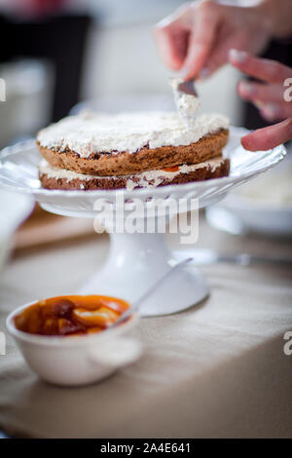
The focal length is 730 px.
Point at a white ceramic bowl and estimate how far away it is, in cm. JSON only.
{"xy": [76, 353], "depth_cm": 63.8}
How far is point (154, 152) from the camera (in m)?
0.744
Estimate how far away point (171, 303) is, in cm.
81.8
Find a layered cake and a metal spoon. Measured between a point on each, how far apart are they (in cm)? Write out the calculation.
Layered cake: at (130, 151), depth ≈ 74.0 cm
Metal spoon: at (149, 292), depth ≈ 67.9 cm
Gap in the image plane ≈ 13.8 cm
Depth gap = 74.0 - 67.9 = 6.1 cm
Distance = √(gap in the image plane² + depth gap²) = √(13.8² + 6.1²) = 15.1 cm
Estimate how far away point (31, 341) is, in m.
0.641
